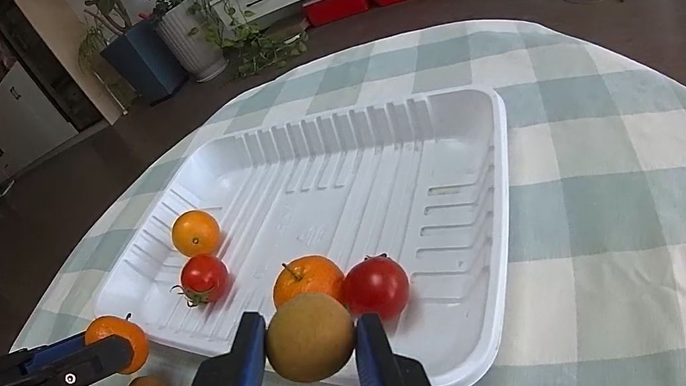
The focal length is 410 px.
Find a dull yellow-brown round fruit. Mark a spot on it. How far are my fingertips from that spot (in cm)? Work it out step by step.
Where the fingertips would meet: pixel (312, 334), depth ≈ 12.9 cm
Dull yellow-brown round fruit: pixel (312, 331), depth ≈ 11.1 cm
Ahead = object depth - fingertip depth = 11.1 - 12.9 = -1.8 cm
Right of the fingertips ≈ 0.0 cm
Down from the fingertips ≈ -0.6 cm
Distance = √(ahead² + right² + down²) = √((-1.8)² + 0.0² + (-0.6)²) = 1.9 cm
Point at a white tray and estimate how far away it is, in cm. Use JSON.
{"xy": [408, 179], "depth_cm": 24.8}
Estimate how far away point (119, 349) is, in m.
0.178
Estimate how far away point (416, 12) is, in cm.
159.3
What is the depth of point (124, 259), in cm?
29.5
